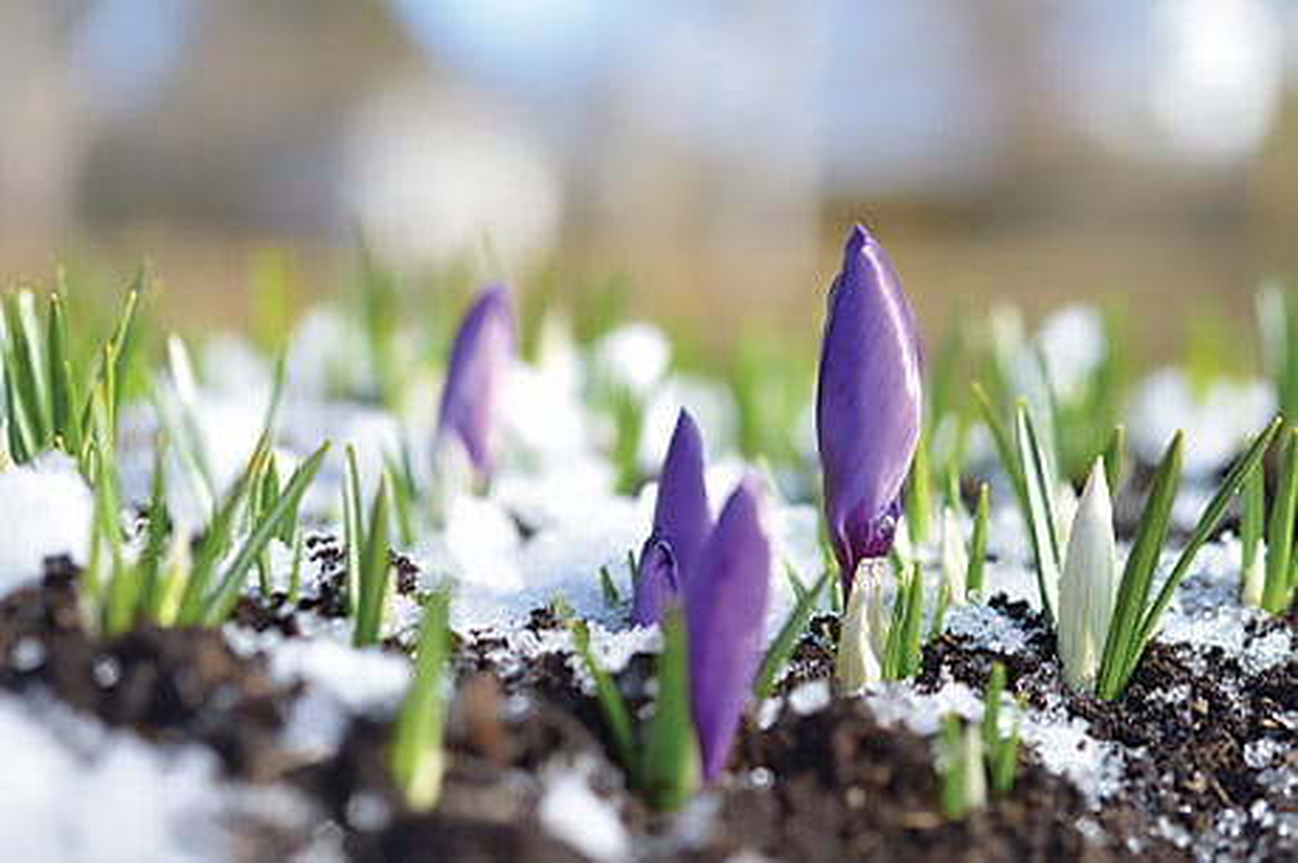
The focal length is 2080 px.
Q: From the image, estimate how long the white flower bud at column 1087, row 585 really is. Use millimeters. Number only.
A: 32
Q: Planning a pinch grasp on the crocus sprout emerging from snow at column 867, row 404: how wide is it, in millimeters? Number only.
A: 14
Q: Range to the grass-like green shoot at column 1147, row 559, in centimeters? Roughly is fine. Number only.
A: 29
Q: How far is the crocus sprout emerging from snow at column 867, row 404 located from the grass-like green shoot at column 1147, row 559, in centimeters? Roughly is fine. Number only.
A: 4
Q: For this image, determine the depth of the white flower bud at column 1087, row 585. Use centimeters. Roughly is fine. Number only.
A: 29
